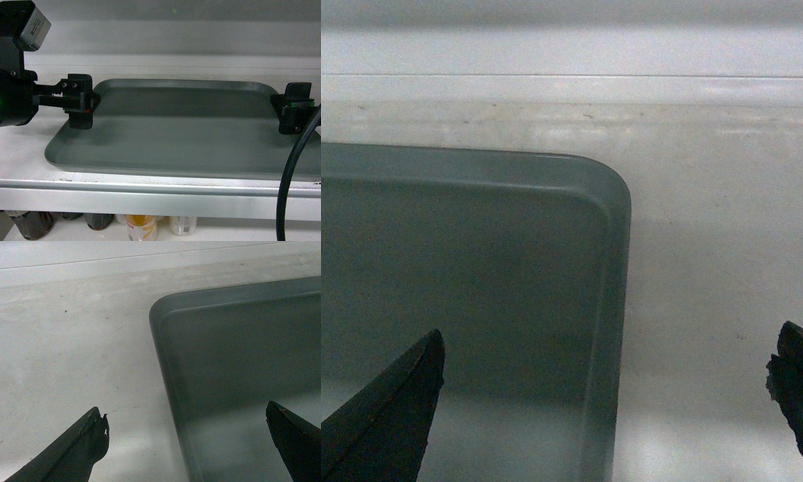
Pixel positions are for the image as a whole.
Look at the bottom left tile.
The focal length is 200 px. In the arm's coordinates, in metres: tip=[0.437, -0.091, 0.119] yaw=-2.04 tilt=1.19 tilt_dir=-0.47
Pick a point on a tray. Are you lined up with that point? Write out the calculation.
Tray: at (241, 357)
Where the gripper would land if lowered vertically: (177, 438)
Error right in the picture ≈ 0.062 m
Error up in the picture ≈ 0.073 m
Picture right, in the arm's axes = (cos(yaw), sin(yaw)) = (cos(-2.04), sin(-2.04)) = (-0.452, -0.892)
Picture up, in the arm's axes = (-sin(yaw), cos(yaw)) = (0.892, -0.452)
Move = error right × picture right + error up × picture up = 0.062 × (-0.452, -0.892) + 0.073 × (0.892, -0.452) = (0.037, -0.088) m
Target = tip + move = (0.437, -0.091) + (0.037, -0.088) = (0.474, -0.179) m
Length of the move = √(0.037² + (-0.088)²) = 0.095 m
Lined up (within 0.02 m)? 0.095 ≥ 0.02, so no
